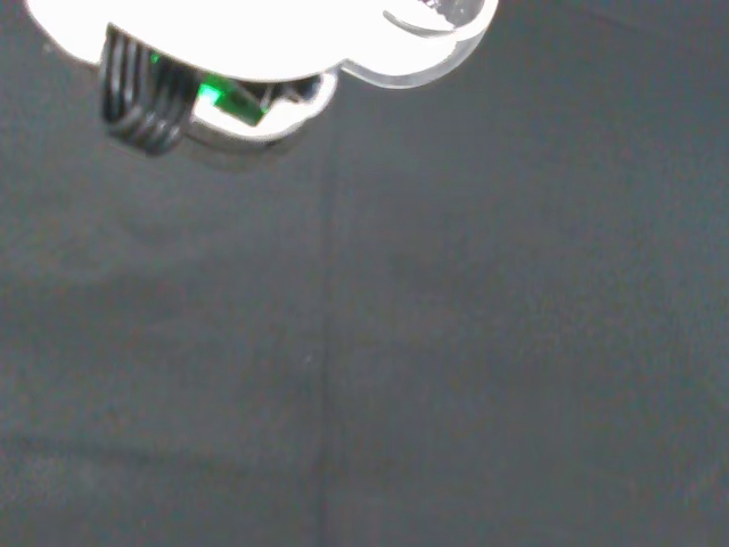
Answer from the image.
Question: In this picture, how far from the camera is the point at 665,108?
[A] 117.3 cm
[B] 54.9 cm
[C] 250.2 cm
[D] 25.7 cm
Answer: B

Question: Which is farther out, the point at 481,168 or the point at 482,43?
[A] the point at 481,168
[B] the point at 482,43
Answer: B

Question: For this image, determine the depth of the point at 434,381.
[A] 35.0 cm
[B] 61.2 cm
[C] 107.0 cm
Answer: A

Question: how much farther is the point at 509,106 compared to the point at 19,382
[A] 20.2 cm
[B] 42.8 cm
Answer: A

